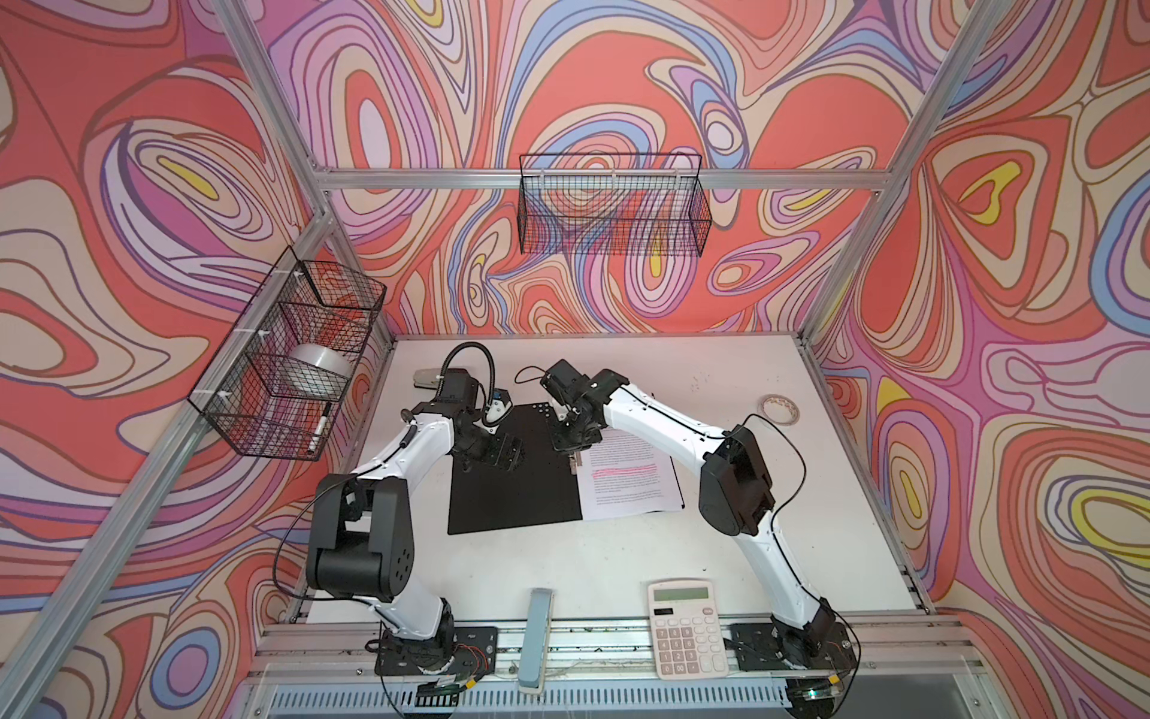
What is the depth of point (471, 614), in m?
0.834
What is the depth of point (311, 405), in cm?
77.5
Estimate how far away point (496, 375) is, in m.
0.839
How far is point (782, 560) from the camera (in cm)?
61.4
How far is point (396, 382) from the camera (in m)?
1.128
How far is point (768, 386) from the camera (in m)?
1.135
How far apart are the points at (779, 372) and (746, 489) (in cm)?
67.4
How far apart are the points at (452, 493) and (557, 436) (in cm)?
28.6
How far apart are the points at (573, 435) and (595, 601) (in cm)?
30.5
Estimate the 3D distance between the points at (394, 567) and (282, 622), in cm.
56.2
